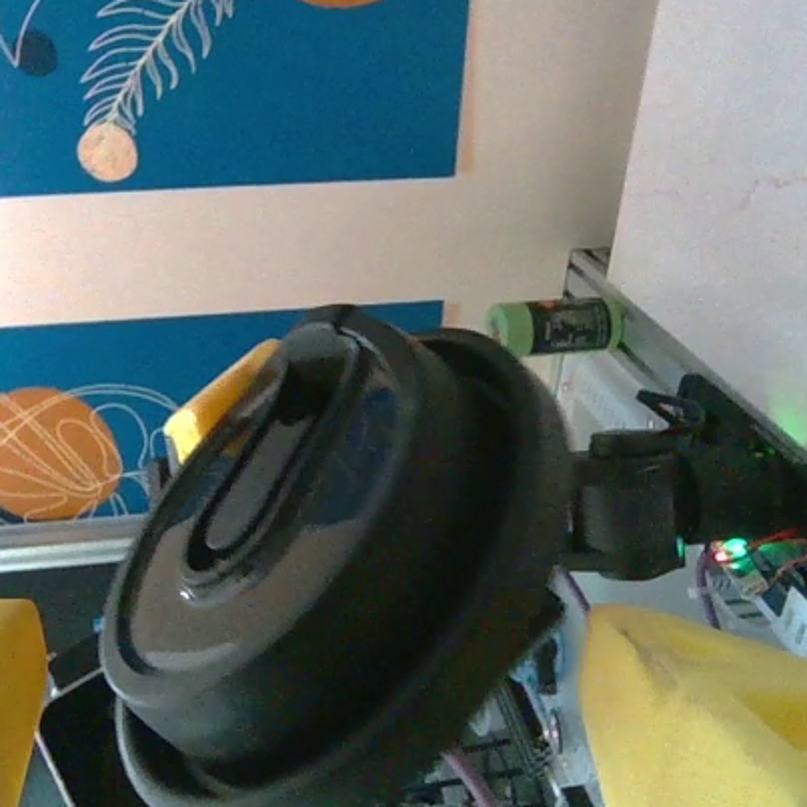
depth at the black lid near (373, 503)	3 in.
